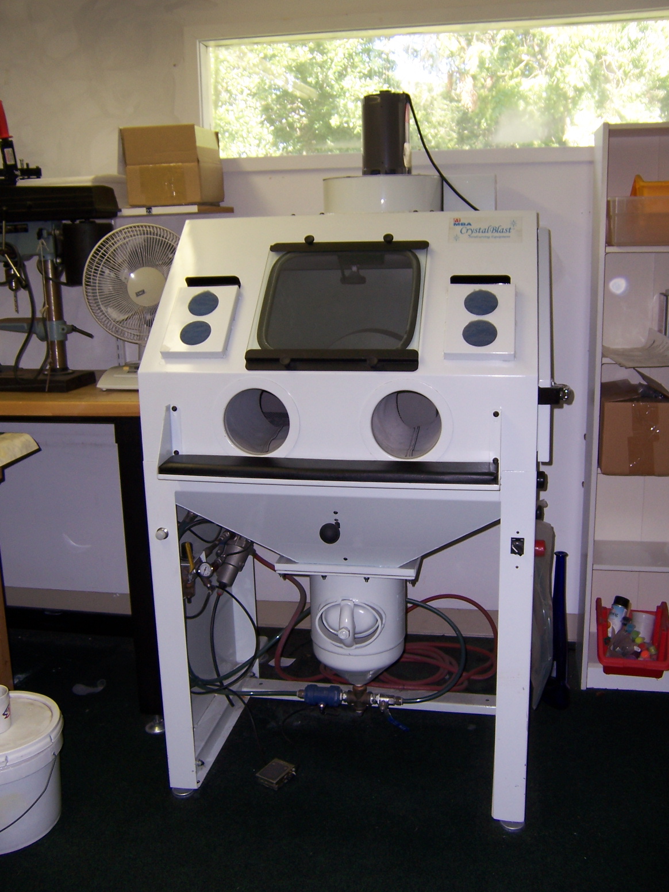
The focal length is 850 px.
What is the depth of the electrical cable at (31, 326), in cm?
242.0
